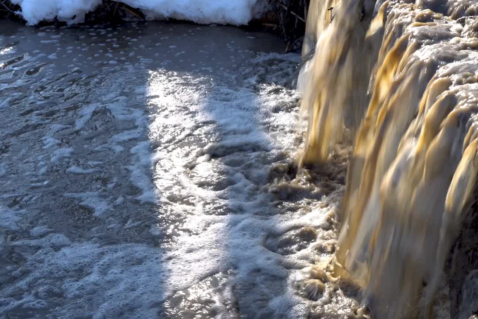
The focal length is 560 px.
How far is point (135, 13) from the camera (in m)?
6.969
